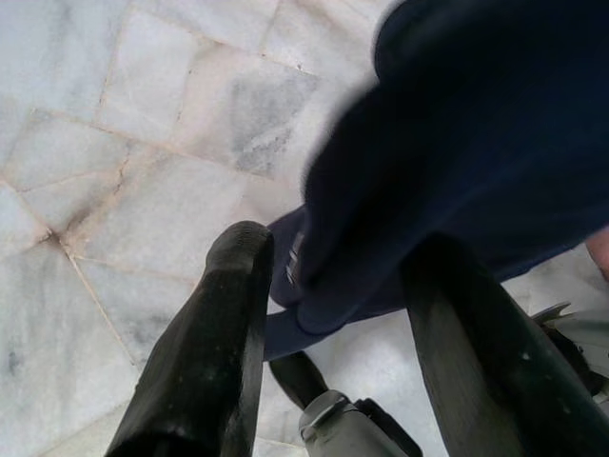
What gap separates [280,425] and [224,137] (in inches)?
20.88

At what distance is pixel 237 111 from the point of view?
0.758 metres

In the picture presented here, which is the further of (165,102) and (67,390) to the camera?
(165,102)

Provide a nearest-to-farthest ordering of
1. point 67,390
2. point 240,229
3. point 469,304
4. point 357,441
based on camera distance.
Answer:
point 469,304 < point 240,229 < point 357,441 < point 67,390

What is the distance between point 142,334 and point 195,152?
0.339 meters

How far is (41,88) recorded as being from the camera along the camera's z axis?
71.2 centimetres

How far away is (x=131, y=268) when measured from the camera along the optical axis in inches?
26.60

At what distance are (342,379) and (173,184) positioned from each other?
1.531 feet

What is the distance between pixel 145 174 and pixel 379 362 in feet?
1.797

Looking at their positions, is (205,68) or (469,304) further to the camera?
(205,68)

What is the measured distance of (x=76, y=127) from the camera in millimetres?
708

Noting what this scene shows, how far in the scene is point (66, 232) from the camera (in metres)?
0.671

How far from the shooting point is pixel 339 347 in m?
0.697

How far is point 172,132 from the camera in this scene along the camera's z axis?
730mm

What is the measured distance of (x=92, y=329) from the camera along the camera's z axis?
0.651m

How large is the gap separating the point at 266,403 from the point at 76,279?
39.0 cm

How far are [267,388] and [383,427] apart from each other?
35.8 centimetres

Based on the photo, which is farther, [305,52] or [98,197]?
[305,52]

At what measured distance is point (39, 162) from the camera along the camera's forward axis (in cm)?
68.7

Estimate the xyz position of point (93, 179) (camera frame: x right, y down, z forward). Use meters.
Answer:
(-0.389, -0.088, 0.694)

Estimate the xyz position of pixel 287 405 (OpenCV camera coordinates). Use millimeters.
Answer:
(-37, 305, 667)

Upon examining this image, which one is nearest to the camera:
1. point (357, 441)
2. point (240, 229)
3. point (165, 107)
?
point (240, 229)

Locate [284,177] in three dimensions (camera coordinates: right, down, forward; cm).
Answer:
(-4.9, -9.8, 74.9)
